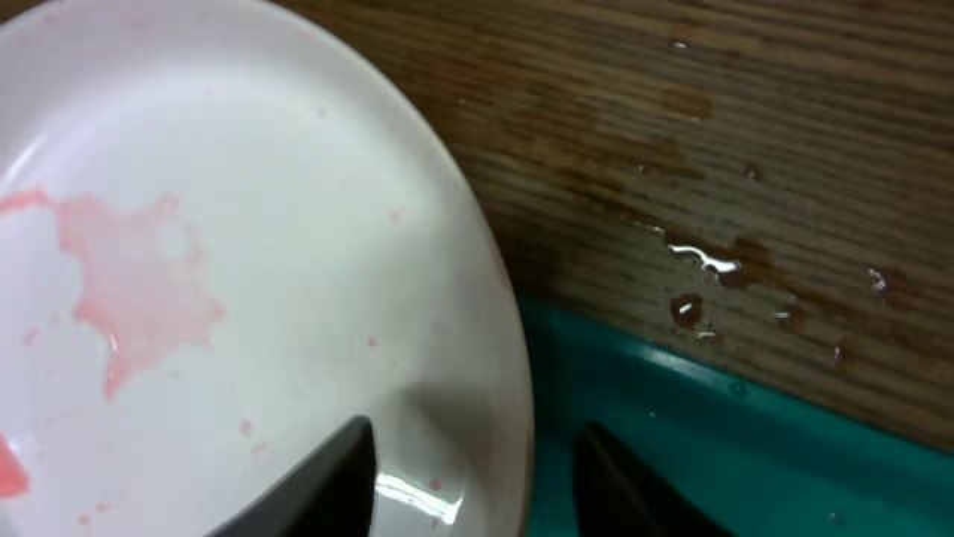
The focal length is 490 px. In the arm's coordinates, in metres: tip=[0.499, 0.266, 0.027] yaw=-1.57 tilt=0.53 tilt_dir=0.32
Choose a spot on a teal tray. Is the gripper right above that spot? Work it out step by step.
Teal tray: at (786, 470)
Where the gripper would land: (491, 413)
Error right in the image ~ 0.067 m
Error up in the image ~ -0.009 m
Image right, in the arm's axes = (cos(yaw), sin(yaw)) = (cos(-1.57), sin(-1.57)) = (0.001, -1.000)
Image up, in the arm's axes = (-sin(yaw), cos(yaw)) = (1.000, 0.001)
Move = error right * image right + error up * image up = 0.067 * (0.001, -1.000) + (-0.009) * (1.000, 0.001) = (-0.009, -0.067) m
New position = tip + move = (0.499, 0.266) + (-0.009, -0.067) = (0.490, 0.199) m
Distance to move = sqrt((-0.009)**2 + (-0.067)**2) = 0.068 m
Lined up (within 0.02 m)? 0.068 >= 0.02, so no
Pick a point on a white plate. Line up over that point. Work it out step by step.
White plate: at (230, 149)
Where the gripper would land: (491, 413)
Error right in the image ~ -0.070 m
Error up in the image ~ 0.068 m
Image right, in the arm's axes = (cos(yaw), sin(yaw)) = (cos(-1.57), sin(-1.57)) = (0.001, -1.000)
Image up, in the arm's axes = (-sin(yaw), cos(yaw)) = (1.000, 0.001)
Move = error right * image right + error up * image up = -0.070 * (0.001, -1.000) + 0.068 * (1.000, 0.001) = (0.068, 0.070) m
New position = tip + move = (0.499, 0.266) + (0.068, 0.070) = (0.567, 0.336) m
Distance to move = sqrt(0.068**2 + 0.070**2) = 0.098 m
Lined up to begin with (within 0.02 m)? 0.098 >= 0.02, so no
